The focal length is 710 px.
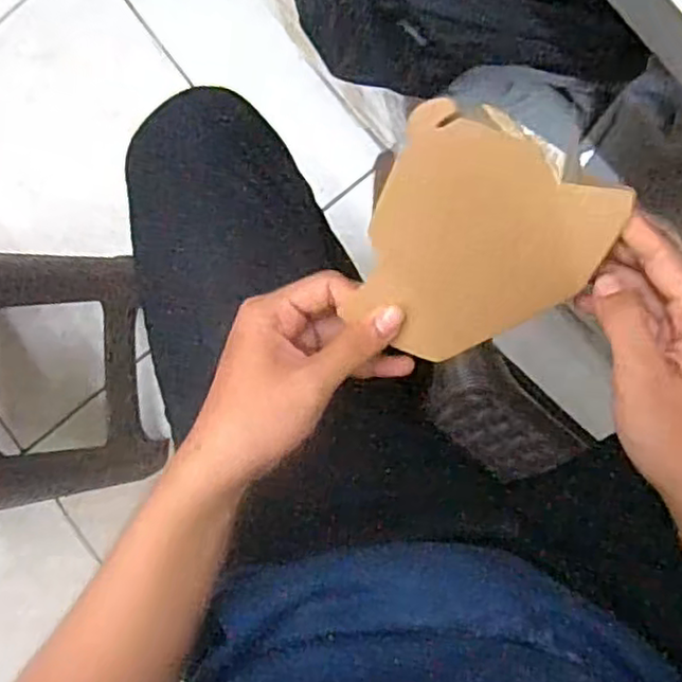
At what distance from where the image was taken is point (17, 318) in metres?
1.133

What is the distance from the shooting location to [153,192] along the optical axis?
22.56 inches

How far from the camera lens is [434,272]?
0.371 m

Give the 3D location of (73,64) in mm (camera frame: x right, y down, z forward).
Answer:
(-450, -466, 1191)

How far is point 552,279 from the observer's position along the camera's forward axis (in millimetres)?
381

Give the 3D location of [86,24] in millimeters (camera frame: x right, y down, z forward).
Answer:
(-425, -528, 1180)

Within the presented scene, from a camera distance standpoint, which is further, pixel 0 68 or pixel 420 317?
pixel 0 68

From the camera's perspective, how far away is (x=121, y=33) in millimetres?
1183

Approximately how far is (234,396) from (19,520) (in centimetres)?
103.9

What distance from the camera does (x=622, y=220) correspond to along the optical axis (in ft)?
1.176

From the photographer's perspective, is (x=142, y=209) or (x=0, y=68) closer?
(x=142, y=209)

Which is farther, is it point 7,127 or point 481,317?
point 7,127

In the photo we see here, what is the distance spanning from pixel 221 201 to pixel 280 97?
66.3 cm

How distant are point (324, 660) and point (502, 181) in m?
0.280

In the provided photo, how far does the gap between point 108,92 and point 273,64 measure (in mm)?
288

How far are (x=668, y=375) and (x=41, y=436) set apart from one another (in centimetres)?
107.6

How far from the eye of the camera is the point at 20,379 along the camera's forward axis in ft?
3.806

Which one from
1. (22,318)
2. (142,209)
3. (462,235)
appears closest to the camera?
(462,235)

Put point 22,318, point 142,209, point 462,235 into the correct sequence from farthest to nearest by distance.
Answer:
point 22,318 → point 142,209 → point 462,235

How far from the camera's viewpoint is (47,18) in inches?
46.25

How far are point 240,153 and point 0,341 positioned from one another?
0.731 metres

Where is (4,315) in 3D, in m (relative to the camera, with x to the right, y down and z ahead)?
(-0.537, -0.041, 1.130)

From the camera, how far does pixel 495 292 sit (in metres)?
0.382
